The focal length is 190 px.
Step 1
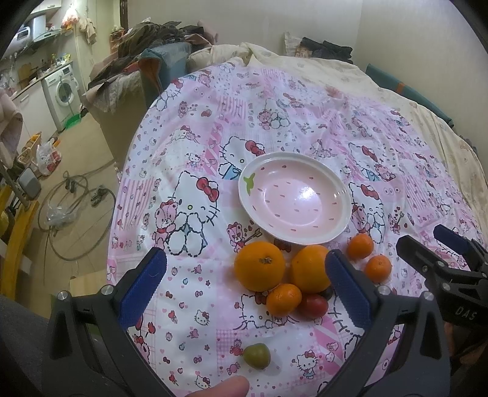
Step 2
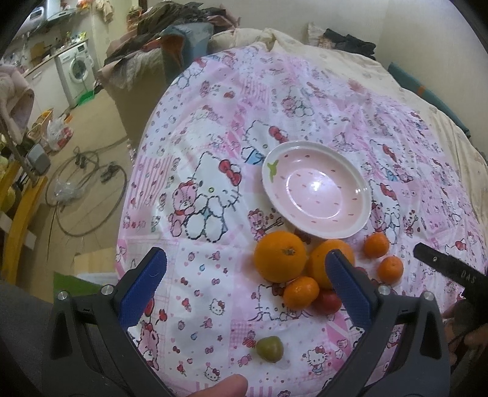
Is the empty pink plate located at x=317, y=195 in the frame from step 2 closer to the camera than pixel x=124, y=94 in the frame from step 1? yes
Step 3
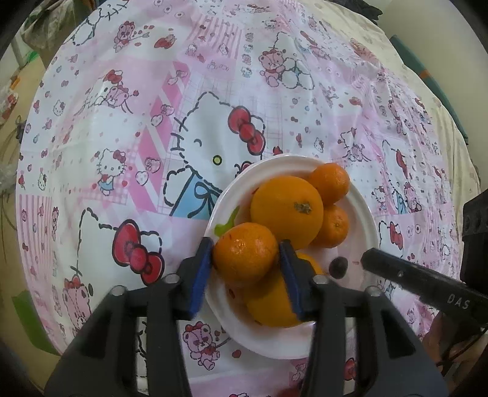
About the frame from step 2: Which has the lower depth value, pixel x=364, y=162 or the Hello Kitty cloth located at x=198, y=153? Hello Kitty cloth located at x=198, y=153
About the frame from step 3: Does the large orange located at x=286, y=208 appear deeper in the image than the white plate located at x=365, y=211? no
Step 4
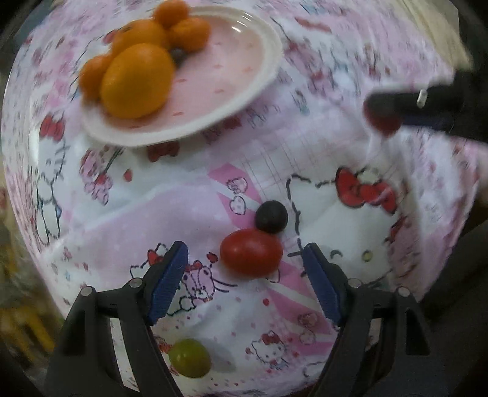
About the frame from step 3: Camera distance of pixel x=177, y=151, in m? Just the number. 0.153
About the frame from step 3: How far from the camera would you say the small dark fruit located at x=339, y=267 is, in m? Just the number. 0.164
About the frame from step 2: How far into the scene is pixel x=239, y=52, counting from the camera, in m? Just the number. 0.489
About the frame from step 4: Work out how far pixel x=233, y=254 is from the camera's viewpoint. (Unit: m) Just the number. 0.108
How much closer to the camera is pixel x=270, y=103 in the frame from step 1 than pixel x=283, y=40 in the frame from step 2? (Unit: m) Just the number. 0.220
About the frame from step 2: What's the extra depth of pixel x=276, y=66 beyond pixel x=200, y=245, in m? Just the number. 0.324
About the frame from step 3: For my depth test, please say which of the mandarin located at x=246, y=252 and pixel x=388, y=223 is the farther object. pixel x=388, y=223
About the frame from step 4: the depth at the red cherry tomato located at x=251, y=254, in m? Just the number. 0.107
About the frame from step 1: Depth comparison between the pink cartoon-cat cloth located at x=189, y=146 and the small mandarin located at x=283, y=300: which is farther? pink cartoon-cat cloth
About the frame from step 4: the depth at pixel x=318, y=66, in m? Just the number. 0.144
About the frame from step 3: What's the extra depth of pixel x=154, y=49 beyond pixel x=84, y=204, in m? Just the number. 0.056
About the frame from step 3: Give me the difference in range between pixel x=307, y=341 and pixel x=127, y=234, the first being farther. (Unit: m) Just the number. 0.021
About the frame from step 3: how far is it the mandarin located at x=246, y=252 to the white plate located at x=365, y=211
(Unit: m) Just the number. 0.167
